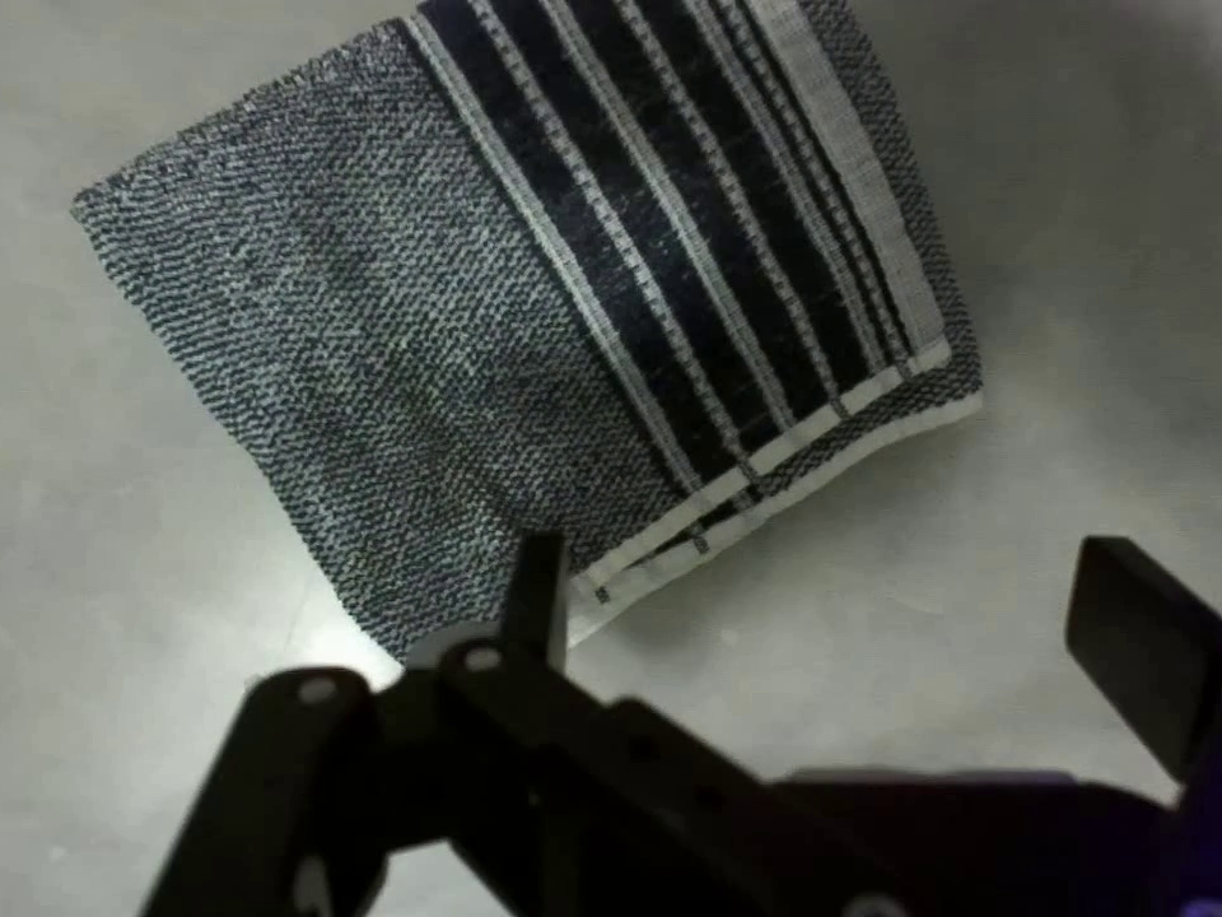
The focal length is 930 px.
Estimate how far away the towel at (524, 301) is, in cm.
30.4
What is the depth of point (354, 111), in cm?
30.3
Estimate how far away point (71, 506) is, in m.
0.317
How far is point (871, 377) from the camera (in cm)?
31.5
